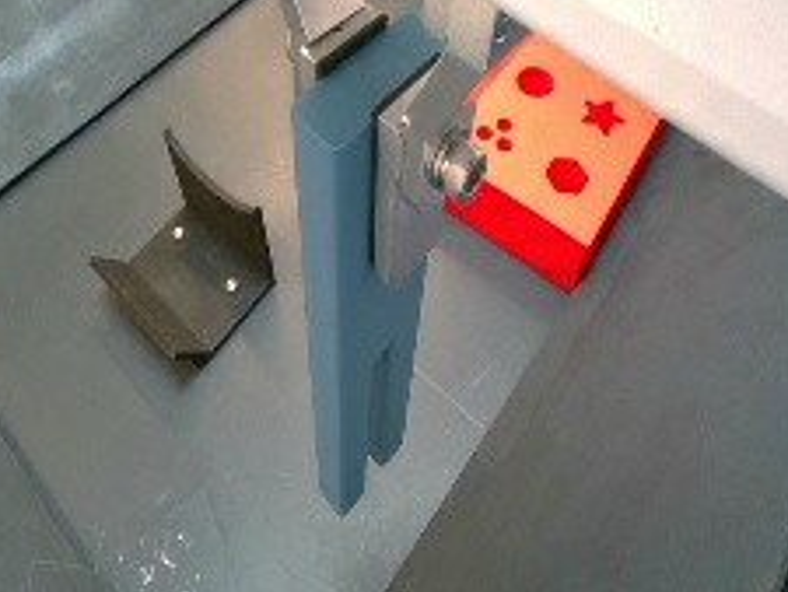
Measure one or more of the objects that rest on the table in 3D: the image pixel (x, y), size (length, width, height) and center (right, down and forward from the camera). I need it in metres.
1. black curved bracket: [208, 267]; [0.120, 0.108, 0.055]; [-0.183, -0.014, 0.461] m

